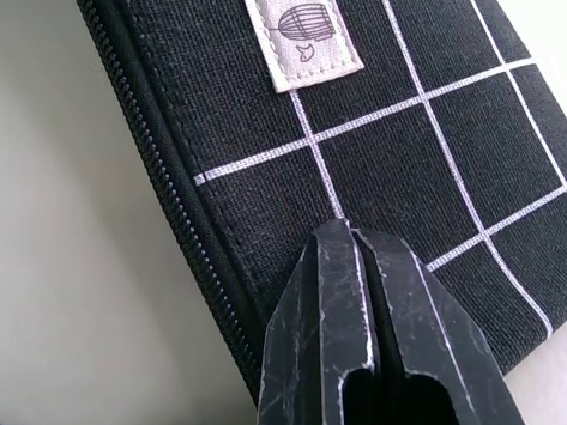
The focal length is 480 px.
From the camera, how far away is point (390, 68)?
0.12 metres

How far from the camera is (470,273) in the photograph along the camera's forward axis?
11.3cm

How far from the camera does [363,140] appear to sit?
0.11 metres

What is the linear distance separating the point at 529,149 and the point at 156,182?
10.6cm

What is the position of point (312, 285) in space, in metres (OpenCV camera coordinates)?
(0.004, 0.011, 0.071)

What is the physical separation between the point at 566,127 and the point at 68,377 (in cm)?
15.5

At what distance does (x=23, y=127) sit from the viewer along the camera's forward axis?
0.10 metres

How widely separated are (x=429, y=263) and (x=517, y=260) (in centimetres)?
2.9

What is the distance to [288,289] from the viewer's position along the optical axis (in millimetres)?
74

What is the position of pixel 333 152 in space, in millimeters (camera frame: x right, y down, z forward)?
(11, -13, 105)

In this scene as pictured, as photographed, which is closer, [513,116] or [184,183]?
[184,183]

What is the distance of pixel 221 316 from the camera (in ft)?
0.29

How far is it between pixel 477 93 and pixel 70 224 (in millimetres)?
110

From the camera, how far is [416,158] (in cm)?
11.5

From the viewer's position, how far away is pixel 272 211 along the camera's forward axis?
3.77 inches

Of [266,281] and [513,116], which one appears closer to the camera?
[266,281]

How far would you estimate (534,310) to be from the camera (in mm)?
117

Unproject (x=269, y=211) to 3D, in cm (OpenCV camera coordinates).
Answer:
(-0.3, 0.0, 9.5)

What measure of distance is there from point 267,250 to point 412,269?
0.03 m

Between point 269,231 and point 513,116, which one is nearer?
point 269,231

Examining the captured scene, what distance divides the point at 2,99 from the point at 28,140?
1.0 cm
